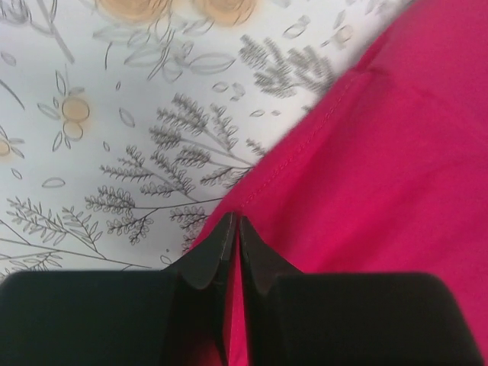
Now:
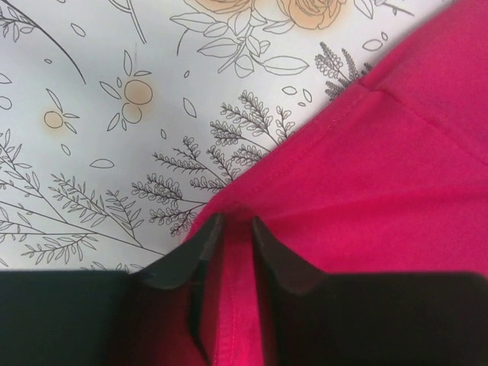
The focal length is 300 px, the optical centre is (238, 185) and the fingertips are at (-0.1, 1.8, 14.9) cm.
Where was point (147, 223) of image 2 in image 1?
[106, 234]
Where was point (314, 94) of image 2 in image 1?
[245, 87]
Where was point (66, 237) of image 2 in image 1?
[31, 258]
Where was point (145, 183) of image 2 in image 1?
[97, 196]
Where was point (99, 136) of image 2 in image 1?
[46, 157]
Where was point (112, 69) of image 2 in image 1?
[47, 91]
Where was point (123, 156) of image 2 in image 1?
[72, 173]
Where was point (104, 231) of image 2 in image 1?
[67, 248]
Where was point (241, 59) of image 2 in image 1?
[167, 64]
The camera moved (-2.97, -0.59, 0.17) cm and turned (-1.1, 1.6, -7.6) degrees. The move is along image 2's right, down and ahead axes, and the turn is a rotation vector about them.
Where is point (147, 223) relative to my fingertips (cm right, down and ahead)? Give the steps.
Match in image 1: (106, 234)
Lens distortion: small
With the camera's turn undone = (106, 234) rotated by (1.1, -1.6, 7.6) degrees = (91, 210)
Shift in x = 91 - 147 = -56 px
Pixels from centre = 91 - 238 = -147 px
Depth = (focal length * move right - pixels from centre * move ahead) / shift = (300 * (-2.97) - (-147) * 0.17) / (-56) = (-891 - (-24.99)) / (-56) = -866.01 / (-56) = 15.5 cm
Right of the camera = (x - centre x) * depth / focal length = (147 - 238) * 15.5 / 300 = -4.7 cm
Down from the camera = (y - centre y) * depth / focal length = (223 - 185) * 15.5 / 300 = 2.0 cm
Offset = (right, down, depth) - fingertips = (-4.7, 2.0, 15.5) - (-0.1, 1.8, 14.9) = (-4.6, 0.2, 0.6) cm
Would the fingertips close on that exact spot? maybe
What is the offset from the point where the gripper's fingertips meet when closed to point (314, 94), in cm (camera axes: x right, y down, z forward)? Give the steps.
Match in image 1: (245, 87)
Lens distortion: small
With the camera's turn undone = (245, 87) rotated by (1.1, -1.6, 7.6) degrees = (250, 82)
Shift in x = 250 - 314 = -64 px
Pixels from centre = 250 - 238 = 12 px
Depth = (focal length * move right - pixels from centre * move ahead) / shift = (300 * (-2.97) - 12 * 0.17) / (-64) = (-891 - 2.04) / (-64) = -893.04 / (-64) = 14.0 cm
Right of the camera = (x - centre x) * depth / focal length = (314 - 238) * 14.0 / 300 = 3.5 cm
Down from the camera = (y - centre y) * depth / focal length = (94 - 185) * 14.0 / 300 = -4.2 cm
Offset = (right, down, depth) - fingertips = (3.5, -4.2, 14.0) - (-0.1, 1.8, 14.9) = (3.6, -6.0, -0.9) cm
Would the fingertips close on that exact spot? no
